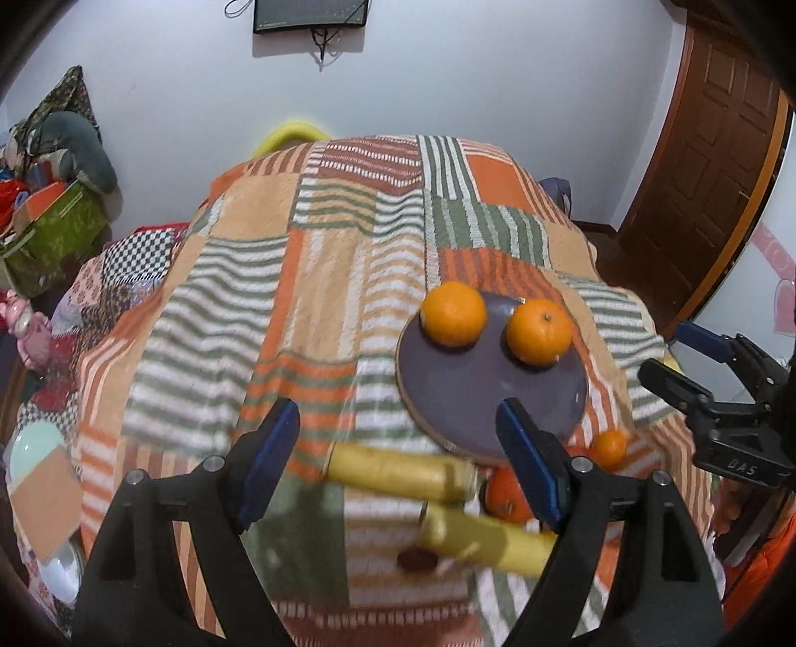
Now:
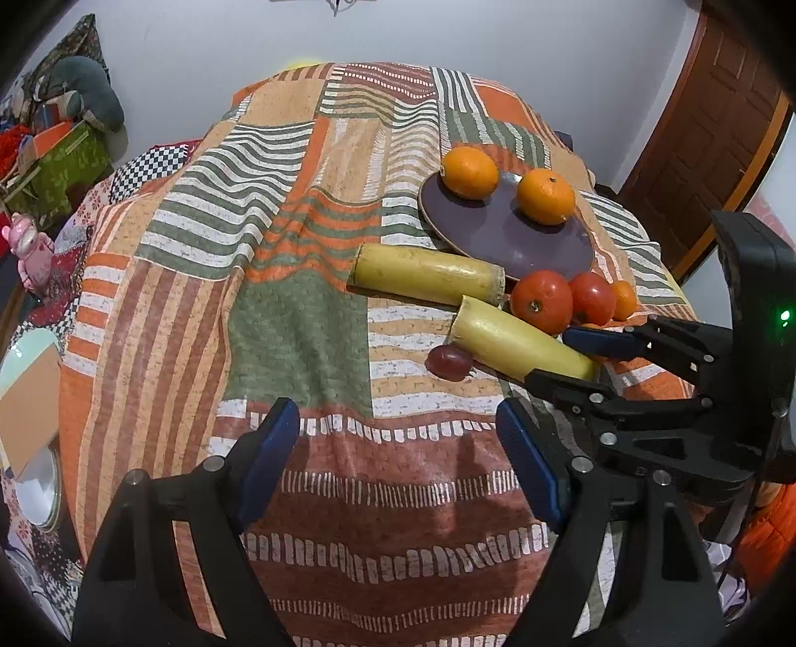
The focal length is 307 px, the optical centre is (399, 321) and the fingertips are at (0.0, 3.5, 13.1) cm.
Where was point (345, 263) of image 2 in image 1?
[321, 447]
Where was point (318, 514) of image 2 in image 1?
out of view
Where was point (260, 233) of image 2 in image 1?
[235, 412]
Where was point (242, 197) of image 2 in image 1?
[214, 359]
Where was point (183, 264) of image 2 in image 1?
[168, 444]
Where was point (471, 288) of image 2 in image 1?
[442, 495]
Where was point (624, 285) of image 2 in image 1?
[615, 436]
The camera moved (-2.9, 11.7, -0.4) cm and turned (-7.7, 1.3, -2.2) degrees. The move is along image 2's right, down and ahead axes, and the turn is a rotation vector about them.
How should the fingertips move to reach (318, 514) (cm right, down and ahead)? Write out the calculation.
Match in image 1: out of view, so can't triangulate
Depth ≈ 12.6 cm
Right of the camera ≈ -4.1 cm
Down from the camera ≈ 9.6 cm
Offset = (right, down, depth) − fingertips = (-4.1, 9.6, 12.6) − (0.0, 3.5, 13.1) = (-4.1, 6.1, -0.5) cm
Would closing now pinch that exact spot? no
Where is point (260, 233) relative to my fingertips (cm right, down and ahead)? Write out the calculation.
Match in image 1: (235, 412)
Lens distortion: too large to triangulate
Depth ≈ 23.5 cm
Right of the camera ≈ -11.9 cm
Down from the camera ≈ -7.5 cm
Offset = (right, down, depth) − fingertips = (-11.9, -7.5, 23.5) − (0.0, 3.5, 13.1) = (-11.9, -11.0, 10.4) cm
Would closing now pinch that exact spot? no
